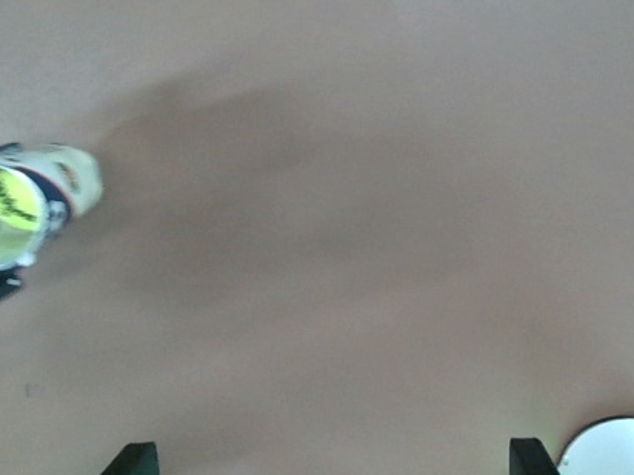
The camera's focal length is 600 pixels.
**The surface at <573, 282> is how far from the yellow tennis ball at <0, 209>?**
53.3 cm

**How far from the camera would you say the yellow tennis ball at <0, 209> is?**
43.1 cm

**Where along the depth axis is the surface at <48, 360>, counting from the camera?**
75.4 cm

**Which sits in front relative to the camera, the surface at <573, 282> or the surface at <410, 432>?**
the surface at <573, 282>

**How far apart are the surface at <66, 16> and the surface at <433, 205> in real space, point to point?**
40.9 cm

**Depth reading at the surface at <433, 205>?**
61.4 cm

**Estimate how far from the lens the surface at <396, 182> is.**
61.1 cm

